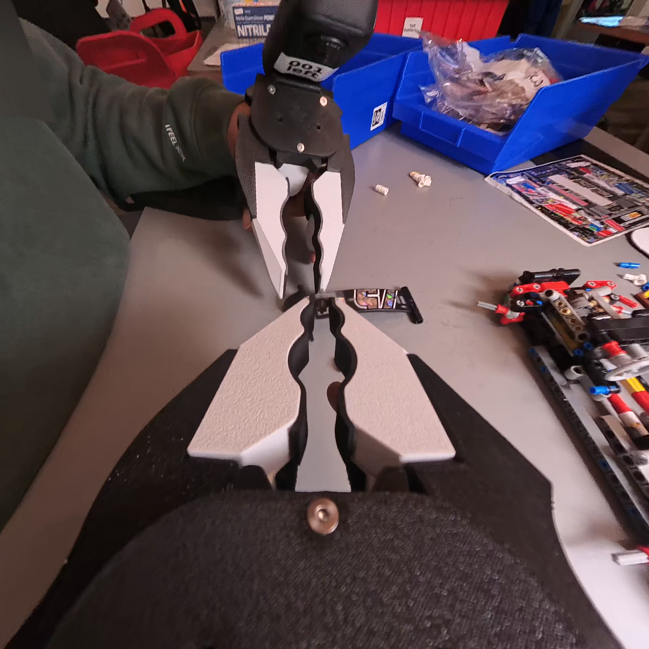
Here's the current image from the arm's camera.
Give the depth of the partly built model located at <579, 333> relative to the camera. Report lengths in centimetres. Answer in a sentence. From where the picture was taken, the partly built model located at <579, 333> is about 19 cm away.
Distance of the blue bins located at <526, 116> from camera < 20 cm? (Y/N) N
Note to self: check how much farther point <590, 19> is from the camera than point <551, 356>. Report lengths in centimetres. Answer in a sentence. The distance from the camera to point <590, 19> exceeds that to point <551, 356> by 127 cm.
Quick sanity check: the instruction booklet located at <576, 200> more than 21 cm out from the camera? (Y/N) Y
How far away does the panel located at <376, 298> sit from the point where this was shot, in centimetres? Answer in a sentence. The panel located at <376, 298> sits 24 cm from the camera.
